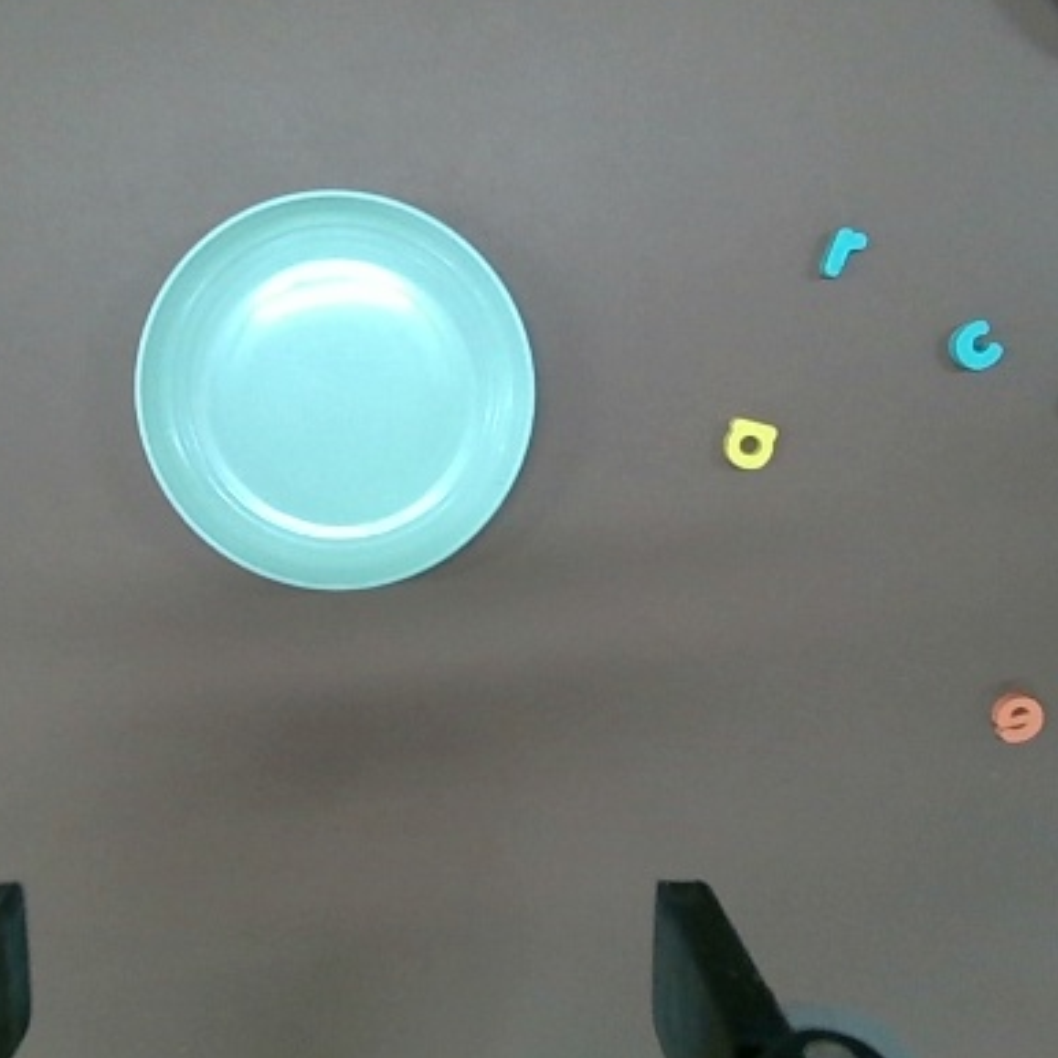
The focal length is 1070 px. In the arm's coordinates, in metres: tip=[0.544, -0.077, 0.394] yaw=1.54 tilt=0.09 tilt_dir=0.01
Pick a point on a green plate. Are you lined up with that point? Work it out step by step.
Green plate: at (333, 368)
Going straight down, the gripper lands at: (389, 485)
Error right in the image ~ -0.028 m
Error up in the image ~ 0.060 m
Image right, in the arm's axes = (cos(yaw), sin(yaw)) = (cos(1.54), sin(1.54)) = (0.031, 1.000)
Image up, in the arm's axes = (-sin(yaw), cos(yaw)) = (-1.000, 0.031)
Move = error right * image right + error up * image up = -0.028 * (0.031, 1.000) + 0.060 * (-1.000, 0.031) = (-0.061, -0.026) m
Goal = tip + move = (0.544, -0.077) + (-0.061, -0.026) = (0.483, -0.103) m
Distance to move = sqrt((-0.061)**2 + (-0.026)**2) = 0.066 m
Lined up (within 0.02 m)? 0.066 >= 0.02, so no
